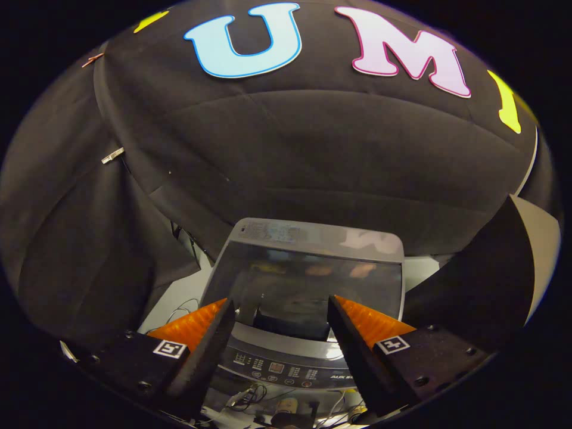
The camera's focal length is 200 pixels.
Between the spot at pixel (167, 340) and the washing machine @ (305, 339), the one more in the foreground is the spot at pixel (167, 340).
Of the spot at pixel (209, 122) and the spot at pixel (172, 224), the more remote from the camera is the spot at pixel (172, 224).
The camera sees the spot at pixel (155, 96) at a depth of 39.6 cm.
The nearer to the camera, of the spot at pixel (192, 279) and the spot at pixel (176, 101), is the spot at pixel (176, 101).
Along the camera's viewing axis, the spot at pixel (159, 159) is 62.1 cm out.
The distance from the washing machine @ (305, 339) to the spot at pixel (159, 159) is 79.8 cm.
